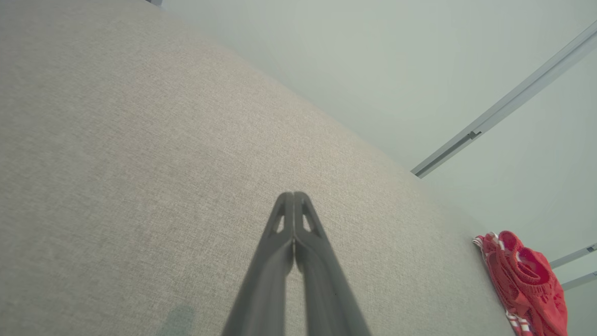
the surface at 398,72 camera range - 75.8 centimeters
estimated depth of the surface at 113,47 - 27.4 centimeters
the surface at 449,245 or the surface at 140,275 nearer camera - the surface at 140,275
